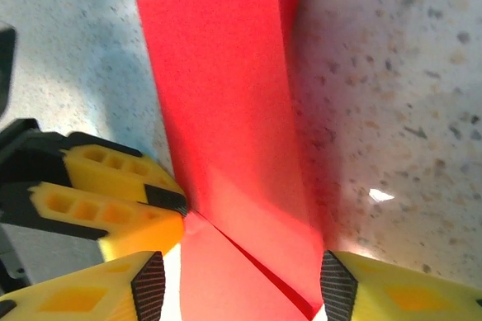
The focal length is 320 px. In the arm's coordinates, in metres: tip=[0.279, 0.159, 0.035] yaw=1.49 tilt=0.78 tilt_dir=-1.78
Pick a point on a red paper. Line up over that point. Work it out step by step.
Red paper: pixel (217, 40)
Going straight down, the gripper lands at: (299, 226)
Gap right in the image ≈ -0.032 m
Gap up in the image ≈ 0.061 m
Image right, in the arm's axes = (cos(yaw), sin(yaw)) = (cos(1.49), sin(1.49)) = (0.081, 0.997)
Image up, in the arm's axes = (-sin(yaw), cos(yaw)) = (-0.997, 0.081)
Move = gap right × image right + gap up × image up = -0.032 × (0.081, 0.997) + 0.061 × (-0.997, 0.081) = (-0.063, -0.027) m
Goal = tip + move = (0.279, 0.159) + (-0.063, -0.027) = (0.216, 0.132) m
Length of the move = √((-0.063)² + (-0.027)²) = 0.069 m
Already lined up (within 0.02 m)? 0.069 ≥ 0.02, so no
